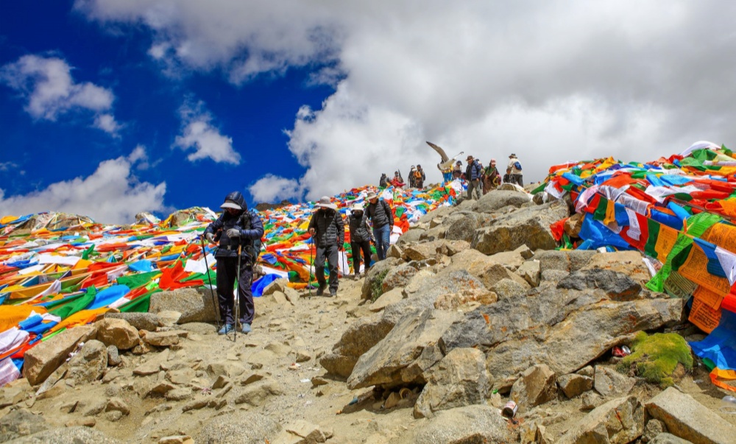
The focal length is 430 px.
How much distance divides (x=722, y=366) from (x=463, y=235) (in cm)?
725

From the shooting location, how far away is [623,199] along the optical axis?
23.3ft

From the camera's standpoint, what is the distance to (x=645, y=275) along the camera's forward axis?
483 centimetres

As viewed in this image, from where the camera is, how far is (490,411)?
9.71 ft

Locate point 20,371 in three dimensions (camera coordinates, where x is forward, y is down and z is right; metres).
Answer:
(5.80, 2.03, -4.72)

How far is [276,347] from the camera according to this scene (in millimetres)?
6066

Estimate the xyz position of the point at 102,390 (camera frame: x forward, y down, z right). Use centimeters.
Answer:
(517, 204, -322)

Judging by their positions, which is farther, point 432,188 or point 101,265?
point 432,188

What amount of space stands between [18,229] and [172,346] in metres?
24.3

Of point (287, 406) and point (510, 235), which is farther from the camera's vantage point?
point (510, 235)

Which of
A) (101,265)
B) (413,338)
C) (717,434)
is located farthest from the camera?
(101,265)

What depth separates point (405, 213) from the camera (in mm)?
19734

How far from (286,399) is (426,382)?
5.60 feet

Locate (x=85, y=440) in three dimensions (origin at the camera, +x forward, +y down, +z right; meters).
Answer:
(2.91, 1.49, -1.93)

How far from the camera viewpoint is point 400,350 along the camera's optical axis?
155 inches

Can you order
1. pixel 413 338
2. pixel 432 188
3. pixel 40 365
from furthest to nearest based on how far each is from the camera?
1. pixel 432 188
2. pixel 40 365
3. pixel 413 338

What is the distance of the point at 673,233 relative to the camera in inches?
213

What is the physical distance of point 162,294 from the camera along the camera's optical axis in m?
7.64

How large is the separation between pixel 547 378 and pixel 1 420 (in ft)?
15.7

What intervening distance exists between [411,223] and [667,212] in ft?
42.3

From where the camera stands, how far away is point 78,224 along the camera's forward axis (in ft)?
82.2

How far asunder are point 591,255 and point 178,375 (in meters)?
5.61
